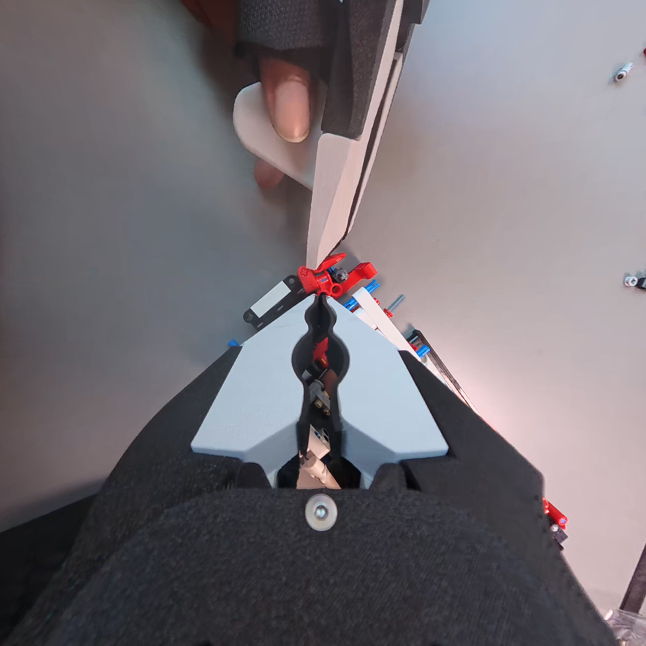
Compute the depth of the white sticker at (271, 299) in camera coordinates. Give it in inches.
About 6.4 inches.
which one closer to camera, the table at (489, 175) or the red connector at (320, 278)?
The red connector.
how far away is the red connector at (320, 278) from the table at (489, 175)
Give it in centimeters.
About 14.2 centimeters.
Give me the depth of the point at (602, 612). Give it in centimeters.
About 29.9 centimeters.
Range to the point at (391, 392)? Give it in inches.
About 3.1 inches.
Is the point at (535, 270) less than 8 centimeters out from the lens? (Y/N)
N.
